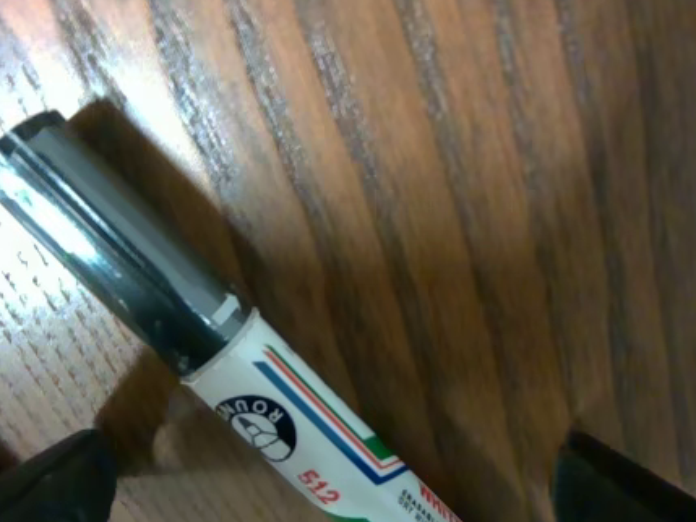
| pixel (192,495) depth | 10 cm |
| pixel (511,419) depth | 9 cm |
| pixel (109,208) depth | 7 cm |
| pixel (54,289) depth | 8 cm |
